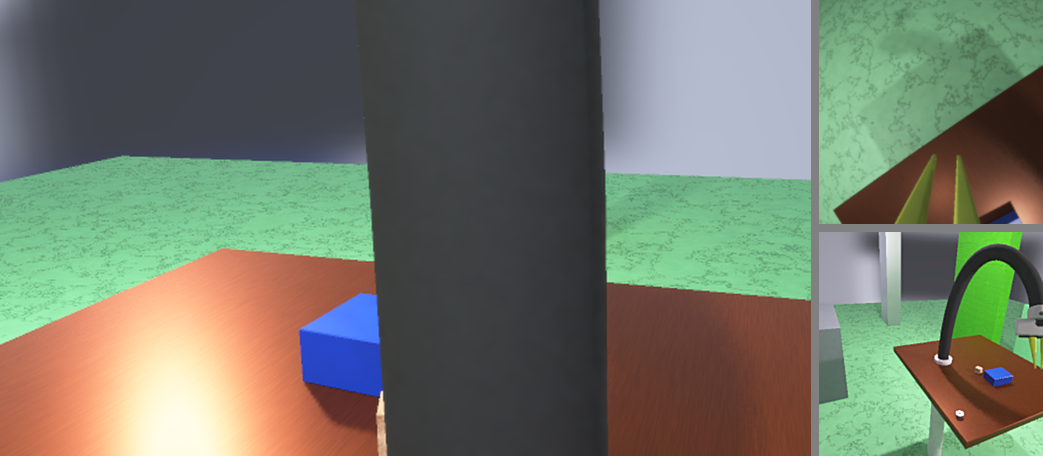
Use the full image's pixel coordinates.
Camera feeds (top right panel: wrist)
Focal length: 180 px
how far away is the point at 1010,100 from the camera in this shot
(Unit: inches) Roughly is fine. 12in
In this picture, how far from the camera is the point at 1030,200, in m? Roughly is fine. 0.28m
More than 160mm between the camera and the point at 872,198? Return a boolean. true
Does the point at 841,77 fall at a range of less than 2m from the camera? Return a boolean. true
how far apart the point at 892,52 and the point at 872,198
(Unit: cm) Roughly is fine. 100cm
